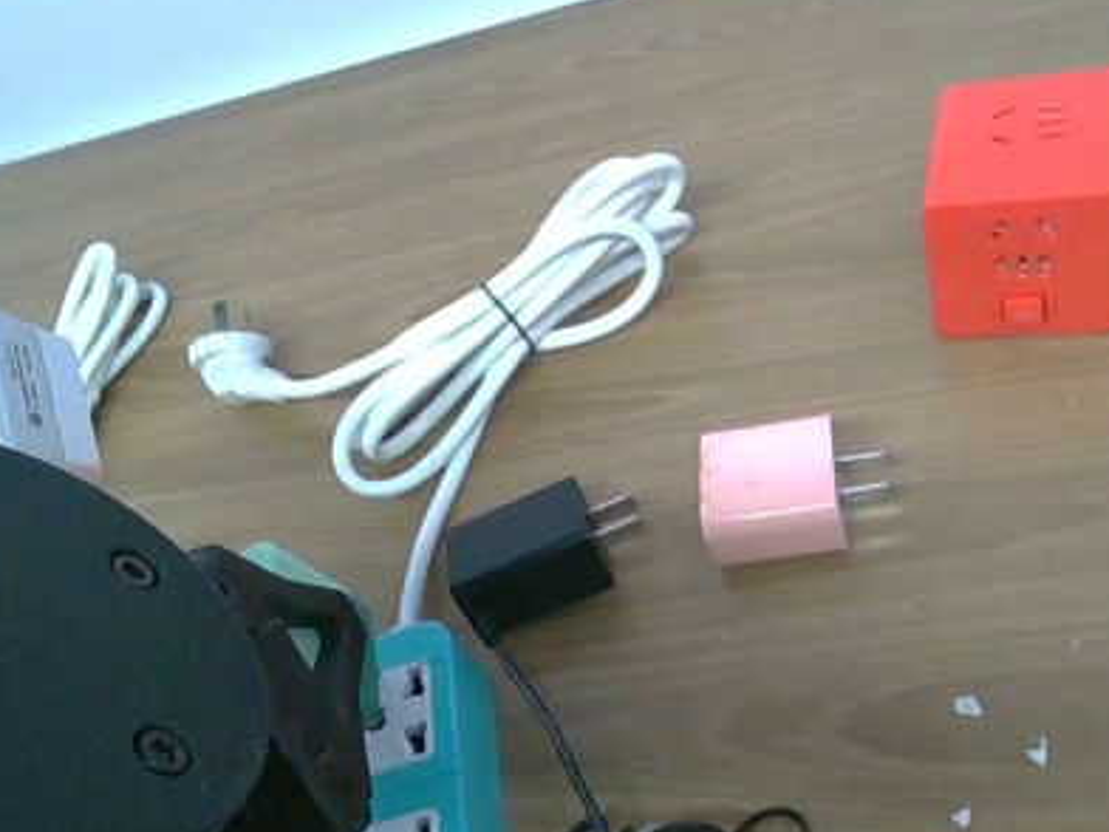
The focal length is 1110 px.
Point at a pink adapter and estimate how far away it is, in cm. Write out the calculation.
Position in the image: (773, 499)
Edge pixels: (783, 423), (801, 551)
Size in pixels = sqrt((801 - 783)^2 + (551 - 423)^2) = 129 px
Actual size ≈ 4.1 cm
Distance from the camera = focal length * actual size / size in pixels = 1110 * 4.1 / 129 = 35.3 cm
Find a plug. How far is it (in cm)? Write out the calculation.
Position in the image: (530, 556)
Edge pixels: (519, 500), (571, 603)
Size in pixels = sqrt((571 - 519)^2 + (603 - 500)^2) = 115 px
Actual size ≈ 3.8 cm
Distance from the camera = focal length * actual size / size in pixels = 1110 * 3.8 / 115 = 36.7 cm
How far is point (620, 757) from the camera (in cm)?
33.3
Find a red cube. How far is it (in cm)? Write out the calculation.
Position in the image: (1025, 196)
Edge pixels: (1026, 77), (1026, 332)
Size in pixels = 332 - 77 = 255 px
Actual size ≈ 8.0 cm
Distance from the camera = focal length * actual size / size in pixels = 1110 * 8.0 / 255 = 34.8 cm
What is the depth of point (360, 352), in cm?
48.2
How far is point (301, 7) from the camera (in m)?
0.631
